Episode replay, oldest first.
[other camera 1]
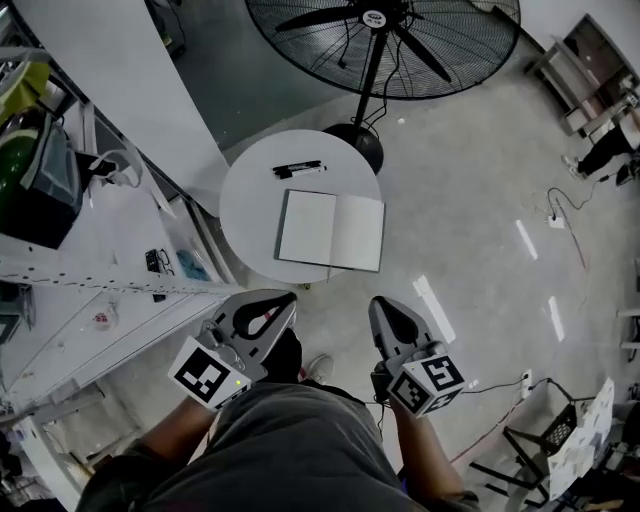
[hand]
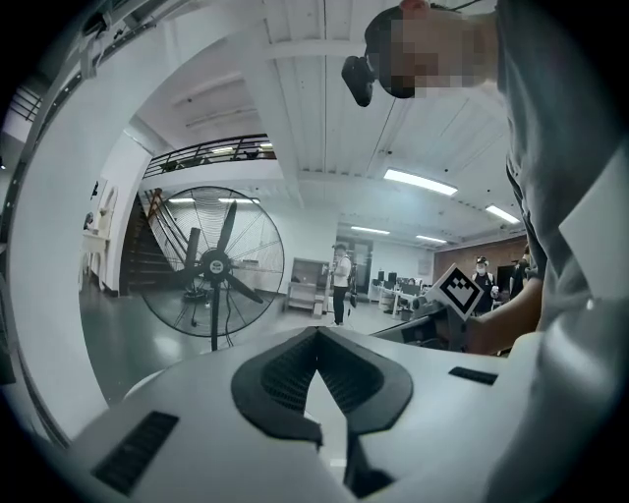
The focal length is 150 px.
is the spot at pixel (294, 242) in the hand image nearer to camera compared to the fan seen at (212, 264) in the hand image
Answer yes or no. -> no
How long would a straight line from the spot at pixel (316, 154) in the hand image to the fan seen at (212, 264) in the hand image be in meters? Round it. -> 2.3 m
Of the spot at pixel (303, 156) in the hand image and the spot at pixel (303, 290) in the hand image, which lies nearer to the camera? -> the spot at pixel (303, 156) in the hand image
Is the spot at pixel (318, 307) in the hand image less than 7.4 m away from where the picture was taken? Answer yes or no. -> yes
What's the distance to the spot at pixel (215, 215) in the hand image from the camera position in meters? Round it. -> 0.7 m
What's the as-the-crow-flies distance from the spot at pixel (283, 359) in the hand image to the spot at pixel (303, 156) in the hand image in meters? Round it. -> 2.7 m
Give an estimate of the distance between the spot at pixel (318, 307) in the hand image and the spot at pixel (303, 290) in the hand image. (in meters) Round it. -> 0.5 m
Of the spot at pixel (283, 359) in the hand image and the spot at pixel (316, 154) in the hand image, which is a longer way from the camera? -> the spot at pixel (316, 154) in the hand image
